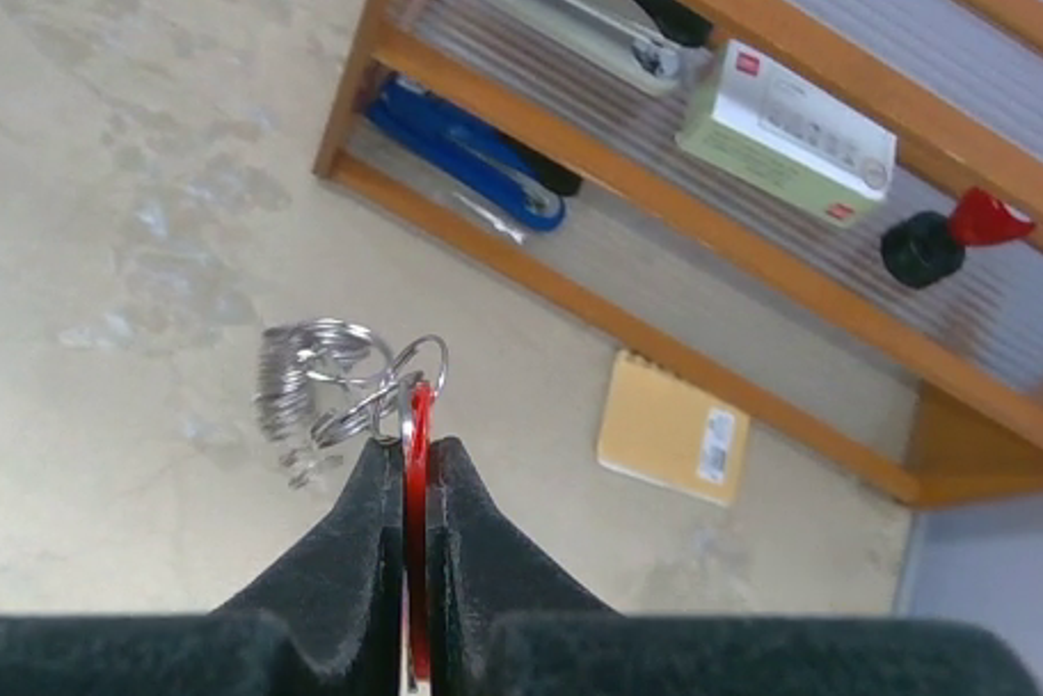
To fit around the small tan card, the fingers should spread 2.9 in.
